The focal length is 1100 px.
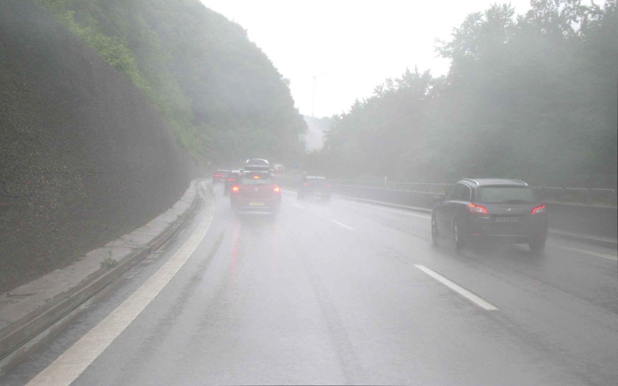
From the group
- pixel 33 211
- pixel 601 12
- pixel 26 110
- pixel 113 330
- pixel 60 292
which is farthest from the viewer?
pixel 601 12

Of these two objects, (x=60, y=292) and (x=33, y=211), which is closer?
(x=60, y=292)

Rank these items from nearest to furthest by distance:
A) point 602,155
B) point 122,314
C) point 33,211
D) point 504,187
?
point 122,314 → point 33,211 → point 504,187 → point 602,155

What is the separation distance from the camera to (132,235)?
2255cm

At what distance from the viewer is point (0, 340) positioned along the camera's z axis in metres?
9.23

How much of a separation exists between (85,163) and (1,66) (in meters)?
4.52

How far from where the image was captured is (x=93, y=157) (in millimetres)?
20543

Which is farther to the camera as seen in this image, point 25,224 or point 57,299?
point 25,224

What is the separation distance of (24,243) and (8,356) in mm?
4497

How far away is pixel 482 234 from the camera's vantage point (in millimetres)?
20524

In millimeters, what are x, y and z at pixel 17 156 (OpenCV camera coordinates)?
(-3738, -417, 14249)

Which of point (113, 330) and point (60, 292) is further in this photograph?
point (60, 292)

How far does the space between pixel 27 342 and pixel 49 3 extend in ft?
65.4

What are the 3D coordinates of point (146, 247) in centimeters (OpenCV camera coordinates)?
(-285, 103, 1966)

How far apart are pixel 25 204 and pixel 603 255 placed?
1203 centimetres

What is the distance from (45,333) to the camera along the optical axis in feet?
33.1

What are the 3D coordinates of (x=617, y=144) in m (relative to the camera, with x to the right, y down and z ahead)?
(16.27, -2.32, 57.70)

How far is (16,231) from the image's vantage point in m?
13.2

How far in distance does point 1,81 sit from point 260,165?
22.0 m

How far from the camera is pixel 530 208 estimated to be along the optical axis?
2035cm

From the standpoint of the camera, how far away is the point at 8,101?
1460 centimetres

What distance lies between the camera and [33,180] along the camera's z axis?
48.4ft

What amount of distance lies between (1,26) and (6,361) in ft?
25.1
